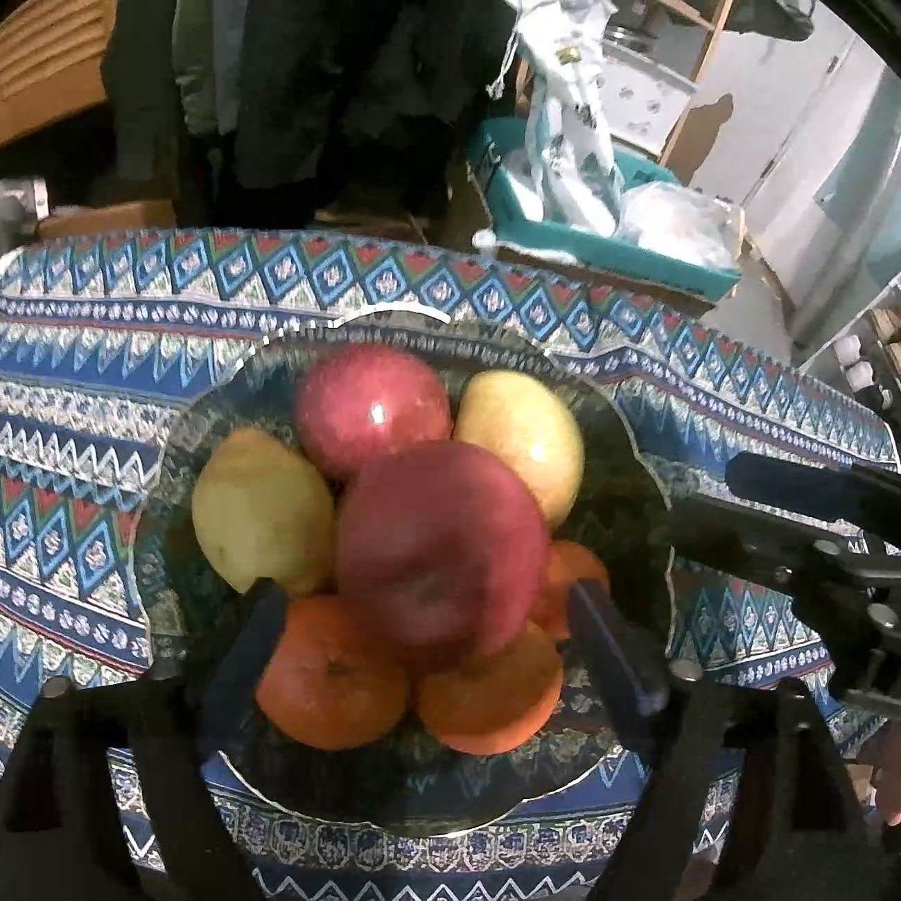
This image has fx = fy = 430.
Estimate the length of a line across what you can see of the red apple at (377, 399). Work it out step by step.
Real span ≈ 6.6 cm
Edge pixels: (298, 434), (436, 375)
Apparent span = √((436 - 298)² + (434 - 375)²) = 150 px
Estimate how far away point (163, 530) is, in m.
0.156
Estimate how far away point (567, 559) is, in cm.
17.6
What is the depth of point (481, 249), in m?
0.401
